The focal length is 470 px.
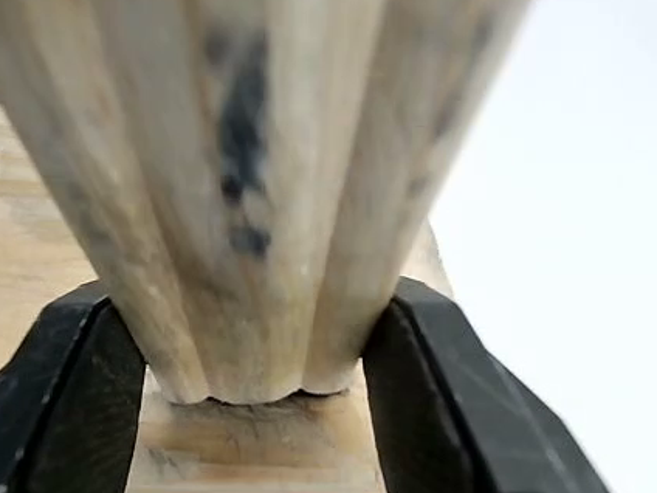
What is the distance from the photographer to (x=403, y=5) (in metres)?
0.068

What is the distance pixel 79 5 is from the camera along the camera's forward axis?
6.1 centimetres

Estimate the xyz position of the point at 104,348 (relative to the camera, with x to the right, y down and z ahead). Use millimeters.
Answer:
(-33, 15, 66)

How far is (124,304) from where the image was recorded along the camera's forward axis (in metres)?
0.069

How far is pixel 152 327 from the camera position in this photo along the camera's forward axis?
2.91 inches

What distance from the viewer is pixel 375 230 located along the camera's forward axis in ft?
0.214

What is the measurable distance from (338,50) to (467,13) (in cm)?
1.8

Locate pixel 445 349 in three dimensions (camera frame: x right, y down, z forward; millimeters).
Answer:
(15, 14, 66)

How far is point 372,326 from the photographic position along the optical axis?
3.19 inches

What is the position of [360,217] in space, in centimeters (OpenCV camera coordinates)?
(0.4, -0.4, 6.4)

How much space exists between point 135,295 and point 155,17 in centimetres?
3.9

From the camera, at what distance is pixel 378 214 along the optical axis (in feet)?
0.212

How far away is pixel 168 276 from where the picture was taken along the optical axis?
66mm

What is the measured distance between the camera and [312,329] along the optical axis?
0.082m
